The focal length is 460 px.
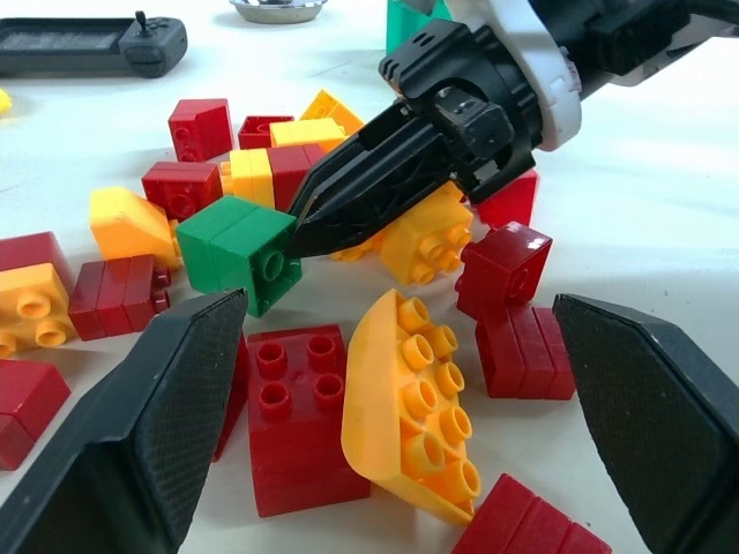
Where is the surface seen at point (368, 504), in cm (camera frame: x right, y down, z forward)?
(0.0, 6.7, 13.4)

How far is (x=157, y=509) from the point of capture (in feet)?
0.20

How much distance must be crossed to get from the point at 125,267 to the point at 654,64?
0.21 meters

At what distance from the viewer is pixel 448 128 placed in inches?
5.77

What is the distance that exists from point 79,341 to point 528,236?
18.4 centimetres

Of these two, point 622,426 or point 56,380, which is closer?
point 622,426

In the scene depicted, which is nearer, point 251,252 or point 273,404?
point 273,404

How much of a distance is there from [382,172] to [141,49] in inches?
14.68

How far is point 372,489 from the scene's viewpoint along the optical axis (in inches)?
5.43

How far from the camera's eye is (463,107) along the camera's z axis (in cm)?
14.2

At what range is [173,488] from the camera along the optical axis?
65mm

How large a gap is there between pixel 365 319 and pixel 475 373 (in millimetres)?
54

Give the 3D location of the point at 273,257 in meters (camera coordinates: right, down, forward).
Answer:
(-0.038, -0.008, 0.180)

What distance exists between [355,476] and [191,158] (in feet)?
0.76

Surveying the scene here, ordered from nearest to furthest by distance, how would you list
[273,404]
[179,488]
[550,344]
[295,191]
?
[179,488]
[273,404]
[550,344]
[295,191]

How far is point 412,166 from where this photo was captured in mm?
157

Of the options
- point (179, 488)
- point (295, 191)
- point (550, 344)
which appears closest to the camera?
point (179, 488)

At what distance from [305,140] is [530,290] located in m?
0.14

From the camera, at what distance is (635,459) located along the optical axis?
7.3 centimetres

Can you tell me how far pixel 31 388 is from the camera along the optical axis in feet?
0.46

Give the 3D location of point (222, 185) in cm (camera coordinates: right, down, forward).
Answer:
(-7.2, -4.6, 22.3)

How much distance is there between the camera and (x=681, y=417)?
0.06 meters

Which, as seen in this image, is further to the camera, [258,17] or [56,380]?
[258,17]
